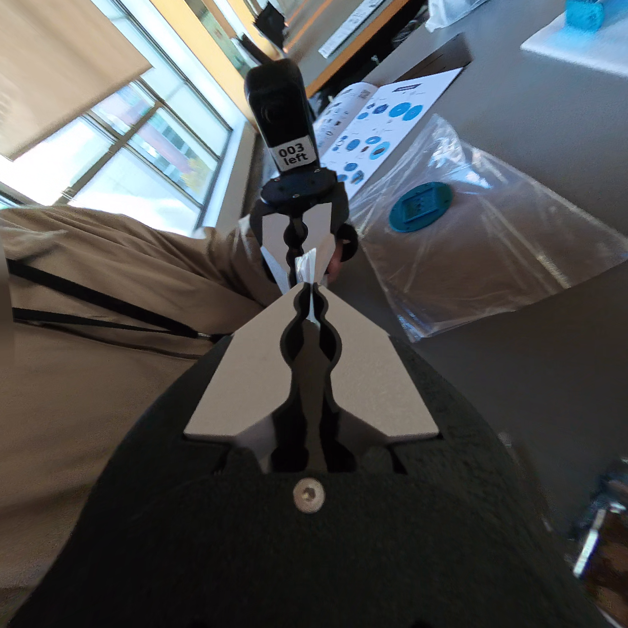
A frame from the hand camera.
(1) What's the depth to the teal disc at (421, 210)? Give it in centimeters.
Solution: I'd say 33.6 cm.
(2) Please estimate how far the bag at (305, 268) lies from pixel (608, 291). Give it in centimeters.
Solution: Around 21.7 cm.
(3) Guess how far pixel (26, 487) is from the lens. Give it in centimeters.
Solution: Roughly 18.4 cm from the viewpoint.
